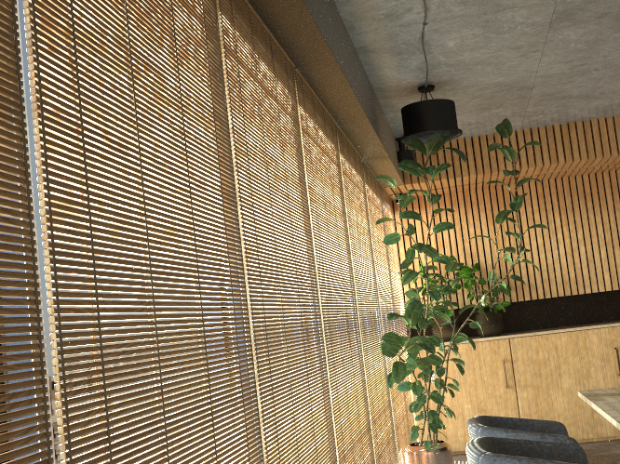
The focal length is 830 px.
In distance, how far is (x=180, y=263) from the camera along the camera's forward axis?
7.80 feet

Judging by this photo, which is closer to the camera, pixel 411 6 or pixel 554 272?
pixel 411 6

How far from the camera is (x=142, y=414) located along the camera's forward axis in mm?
1983

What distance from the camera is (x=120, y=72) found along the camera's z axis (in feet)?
7.00

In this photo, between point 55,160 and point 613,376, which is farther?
point 613,376

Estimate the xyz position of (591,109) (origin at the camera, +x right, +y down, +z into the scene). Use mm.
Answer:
(2871, -1254, 8286)

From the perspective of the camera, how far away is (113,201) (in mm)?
1982

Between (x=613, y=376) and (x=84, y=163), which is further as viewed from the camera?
(x=613, y=376)

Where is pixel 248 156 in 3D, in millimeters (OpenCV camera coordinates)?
(-245, -300, 3315)

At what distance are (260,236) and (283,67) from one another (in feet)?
4.29

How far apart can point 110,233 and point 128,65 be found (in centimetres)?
50

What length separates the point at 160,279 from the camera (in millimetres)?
2214

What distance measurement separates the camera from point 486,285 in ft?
32.6

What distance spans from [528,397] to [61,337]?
8.21m

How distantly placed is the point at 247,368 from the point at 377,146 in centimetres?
428

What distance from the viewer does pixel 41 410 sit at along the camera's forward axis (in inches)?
60.7

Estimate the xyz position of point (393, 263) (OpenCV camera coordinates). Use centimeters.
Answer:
(94, 36, 925)

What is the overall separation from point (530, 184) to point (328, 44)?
20.3 ft

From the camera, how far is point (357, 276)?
614cm

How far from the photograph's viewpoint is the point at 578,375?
9.05 meters

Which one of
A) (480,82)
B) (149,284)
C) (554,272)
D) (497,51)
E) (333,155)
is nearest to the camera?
(149,284)

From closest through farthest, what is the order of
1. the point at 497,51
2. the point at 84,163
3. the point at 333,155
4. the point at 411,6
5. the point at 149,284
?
the point at 84,163
the point at 149,284
the point at 411,6
the point at 333,155
the point at 497,51

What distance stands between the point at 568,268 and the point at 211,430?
8.10 meters
